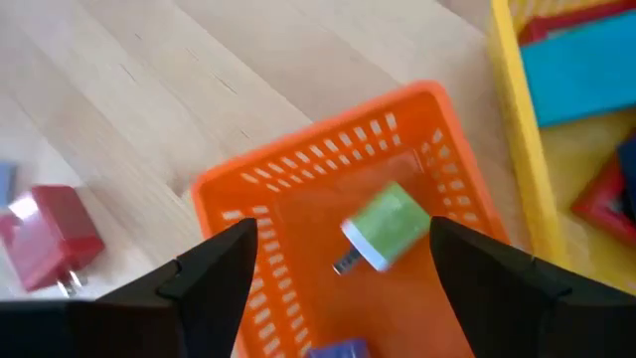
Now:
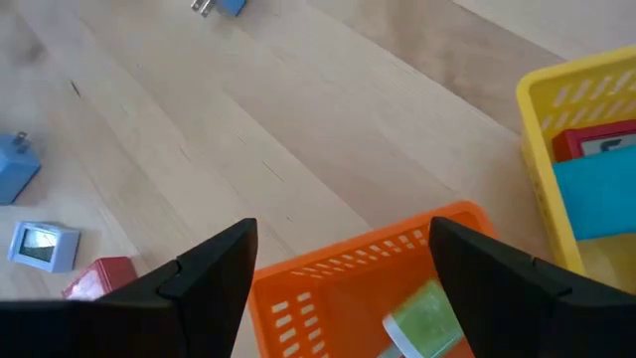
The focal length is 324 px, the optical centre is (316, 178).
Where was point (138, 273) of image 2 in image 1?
[84, 204]
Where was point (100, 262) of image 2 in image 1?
[38, 189]
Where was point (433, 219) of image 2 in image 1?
on the gripper
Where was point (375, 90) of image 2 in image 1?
out of view
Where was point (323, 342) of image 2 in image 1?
[281, 255]
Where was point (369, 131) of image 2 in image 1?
[329, 36]
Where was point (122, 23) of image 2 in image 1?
out of view
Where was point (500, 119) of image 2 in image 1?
[466, 17]
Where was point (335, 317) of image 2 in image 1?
[294, 232]
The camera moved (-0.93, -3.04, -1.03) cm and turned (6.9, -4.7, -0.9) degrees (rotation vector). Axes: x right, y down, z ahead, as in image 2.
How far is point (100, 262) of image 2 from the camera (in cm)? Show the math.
Same point in image 1: (38, 189)
Lens distortion: small
Corrected for the turn = (38, 189) rotated by (-6.9, 4.7, 0.9) degrees = (78, 223)
Shift in y = 223 - 262 = -39 px
Pixels from centre = 223 - 178 = 45 px
Depth = (focal length * move down - pixels from centre * move ahead) / shift = (324 * (-3.04) - 45 * (-1.03)) / (-39) = (-984.96 - (-46.35)) / (-39) = -938.61 / (-39) = 24.1 cm
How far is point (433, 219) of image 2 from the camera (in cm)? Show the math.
Same point in image 1: it moves with the camera, so can't triangulate
Depth by eye ≈ 10.7 cm
